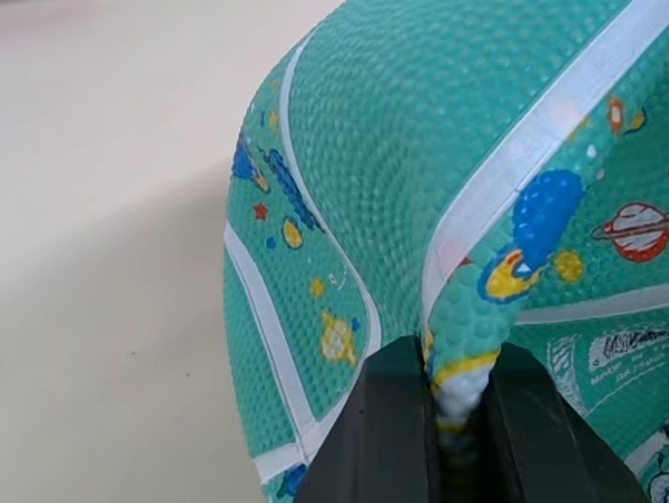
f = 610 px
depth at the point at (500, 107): 0.075 metres
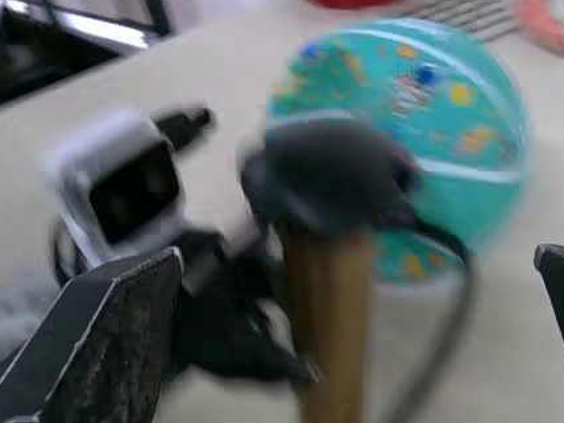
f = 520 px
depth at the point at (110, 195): 0.226 metres
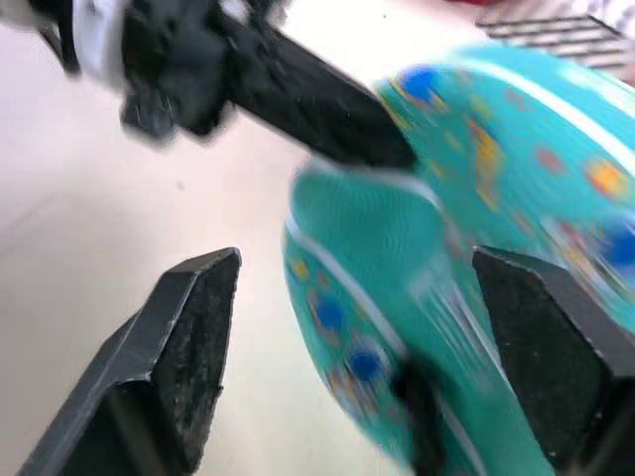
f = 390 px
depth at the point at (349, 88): 0.144 metres
